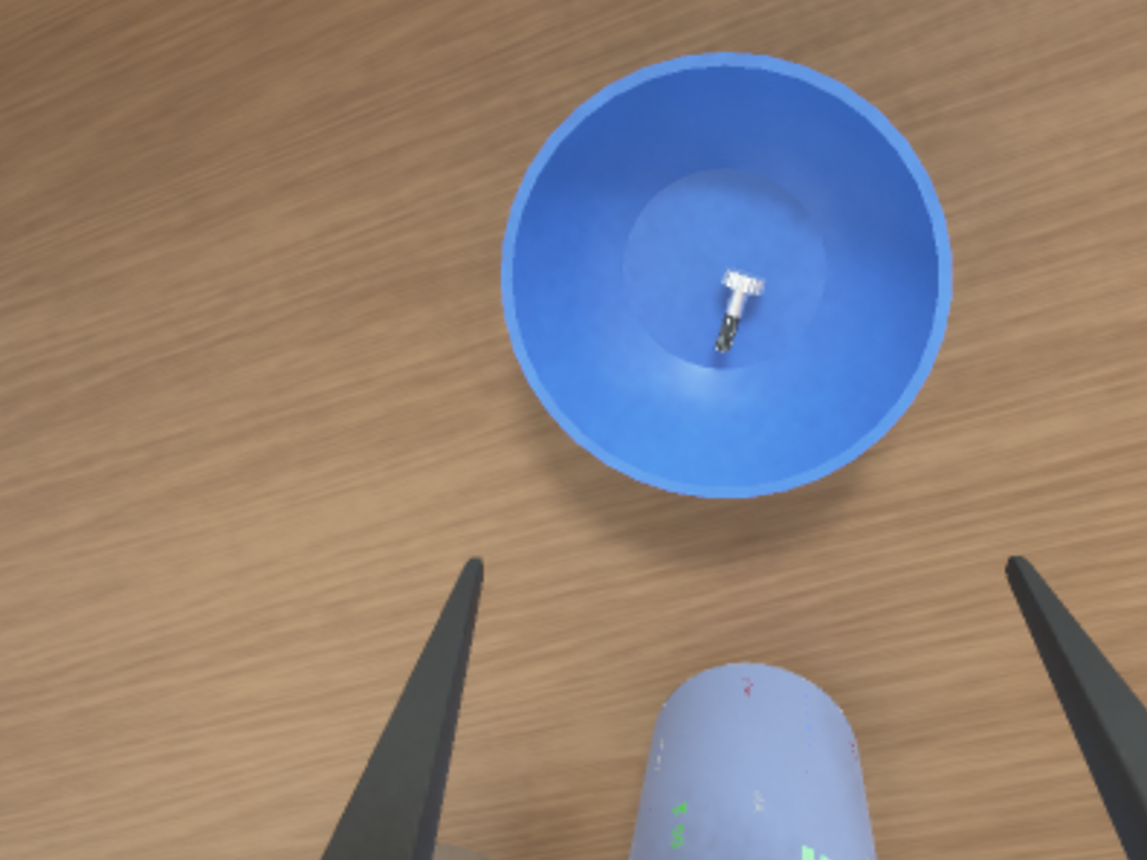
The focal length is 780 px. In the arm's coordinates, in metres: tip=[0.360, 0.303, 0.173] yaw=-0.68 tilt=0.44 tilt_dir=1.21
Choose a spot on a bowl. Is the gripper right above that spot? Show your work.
Bowl: pixel (661, 256)
Going straight down, the gripper lands at: (750, 415)
Offset right in the picture ≈ -0.027 m
Offset up in the picture ≈ 0.044 m
Picture right, in the arm's axes = (cos(yaw), sin(yaw)) = (cos(-0.68), sin(-0.68)) = (0.778, -0.629)
Picture up, in the arm's axes = (-sin(yaw), cos(yaw)) = (0.629, 0.778)
Move = offset right · picture right + offset up · picture up = -0.027 · (0.778, -0.629) + 0.044 · (0.629, 0.778) = (0.007, 0.051) m
Goal = tip + move = (0.360, 0.303) + (0.007, 0.051) = (0.367, 0.354) m
Length of the move = √(0.007² + 0.051²) = 0.051 m
Lined up (within 0.02 m)? 0.051 ≥ 0.02, so no
